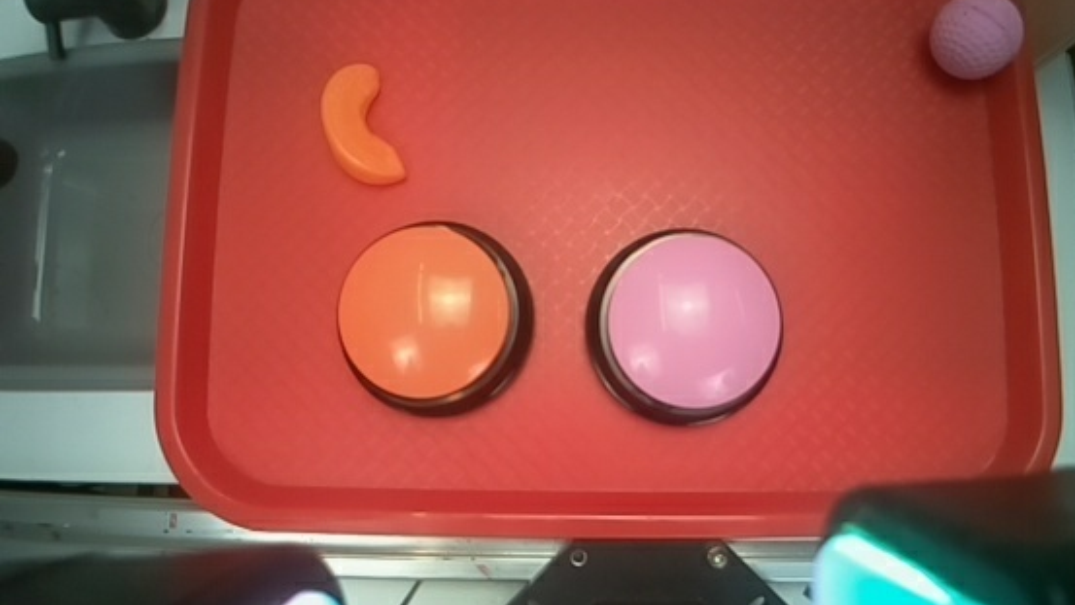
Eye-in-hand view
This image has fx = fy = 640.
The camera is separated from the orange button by 10.5 inches.
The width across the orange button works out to 3.2 inches.
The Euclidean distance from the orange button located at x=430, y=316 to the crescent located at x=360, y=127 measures 3.9 inches.
